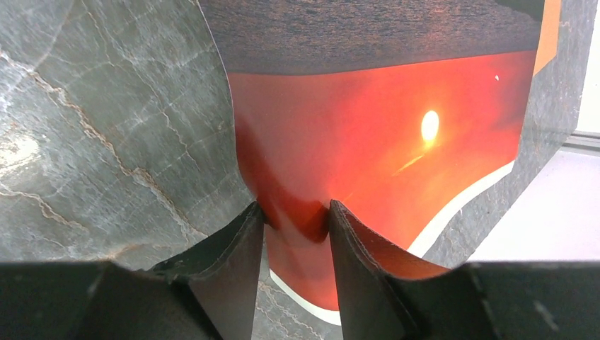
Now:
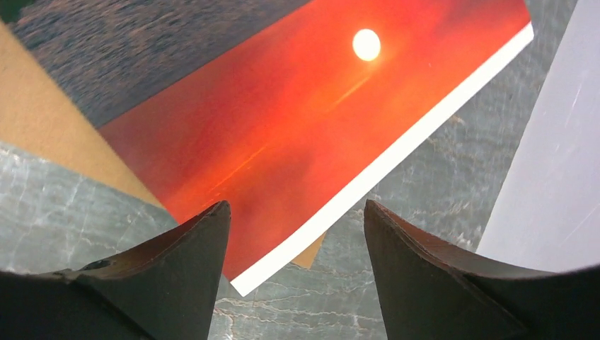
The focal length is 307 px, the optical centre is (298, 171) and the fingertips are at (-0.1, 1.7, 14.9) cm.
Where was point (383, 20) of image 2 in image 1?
[446, 110]
